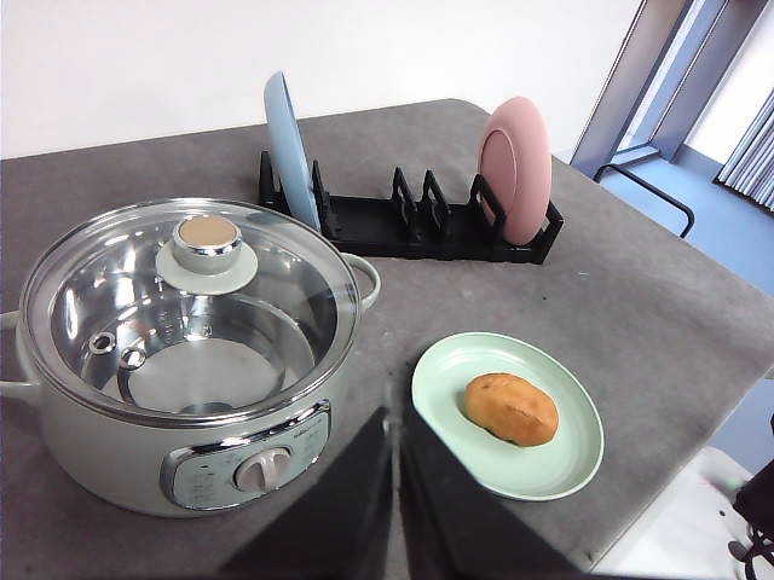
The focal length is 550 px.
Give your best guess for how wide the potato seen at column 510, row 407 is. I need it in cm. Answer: 6.4
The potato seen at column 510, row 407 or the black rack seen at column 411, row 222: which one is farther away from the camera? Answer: black rack
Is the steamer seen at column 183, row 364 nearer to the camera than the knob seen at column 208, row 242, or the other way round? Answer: knob
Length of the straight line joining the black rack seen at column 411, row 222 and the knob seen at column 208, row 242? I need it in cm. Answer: 39.0
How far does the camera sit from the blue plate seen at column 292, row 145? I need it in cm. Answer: 60.1
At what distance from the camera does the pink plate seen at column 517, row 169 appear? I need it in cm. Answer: 69.9
